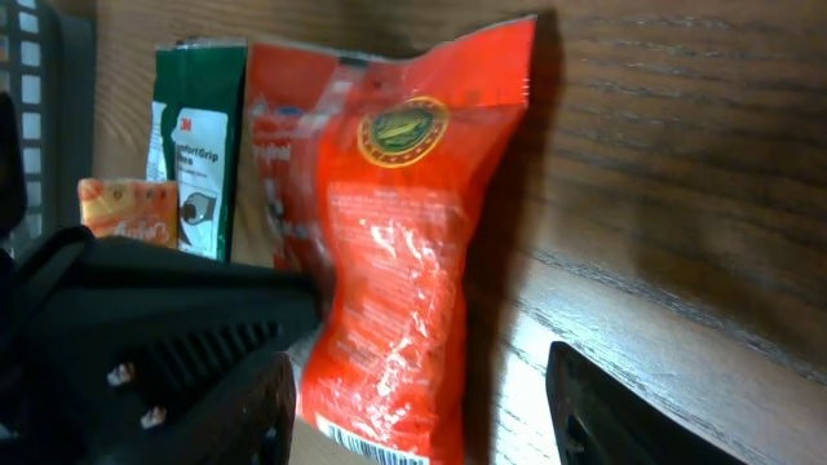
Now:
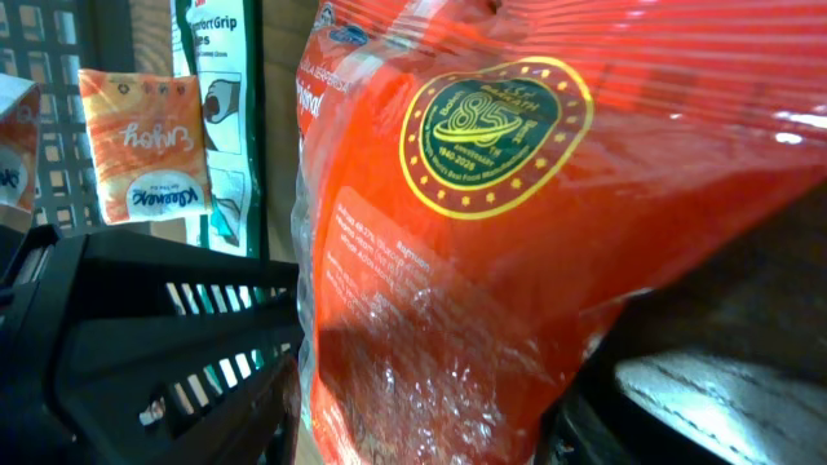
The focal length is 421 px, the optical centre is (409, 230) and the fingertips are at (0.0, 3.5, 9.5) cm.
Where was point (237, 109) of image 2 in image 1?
[211, 218]
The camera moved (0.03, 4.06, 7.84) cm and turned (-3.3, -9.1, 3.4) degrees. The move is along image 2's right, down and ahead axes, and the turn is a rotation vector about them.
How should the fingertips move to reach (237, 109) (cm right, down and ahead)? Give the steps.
Match in image 1: (211, 218)
Lens distortion: small
Without the rotation = (211, 218) rotated by (3.3, 9.1, -3.4) degrees = (286, 204)
Shift in y = 204 − 109 = 95 px
Pixels from centre = 204 − 230 = -26 px
Depth = (focal length × move down − pixels from centre × move ahead) ÷ shift = (421 × 4.06 − (-26) × 7.84) ÷ 95 = (1709.26 − (-203.84)) ÷ 95 = 1913.1 ÷ 95 = 20.1 cm
Right of the camera = (x − centre x) × depth ÷ focal length = (237 − 409) × 20.1 ÷ 421 = -8.2 cm
Down from the camera = (y − centre y) × depth ÷ focal length = (109 − 230) × 20.1 ÷ 421 = -5.8 cm
From the fingertips = (right, down, depth) − fingertips = (-8.2, -5.8, 20.1) − (0.0, 3.5, 9.5) = (-8.2, -9.3, 10.6) cm
Between the fingers? no
